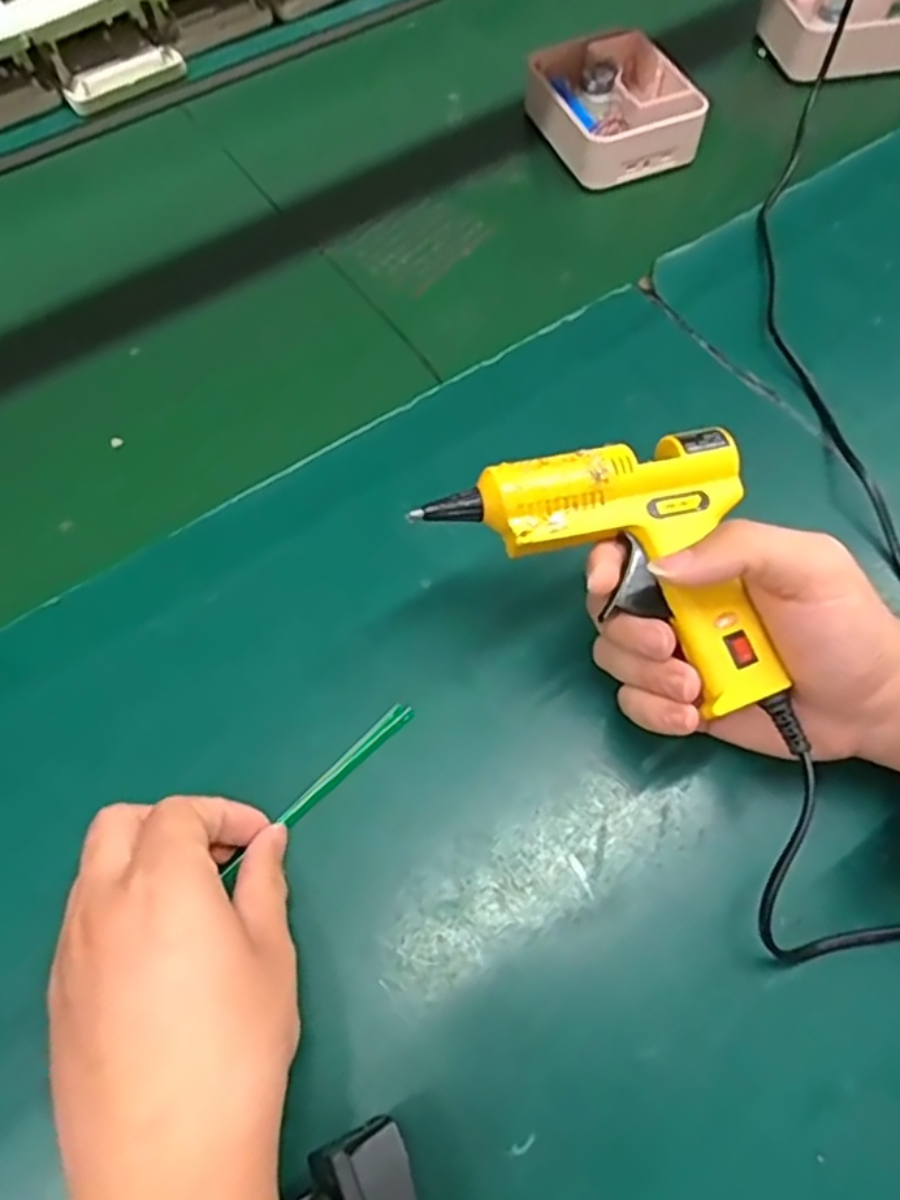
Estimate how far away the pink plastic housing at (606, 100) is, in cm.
60.5
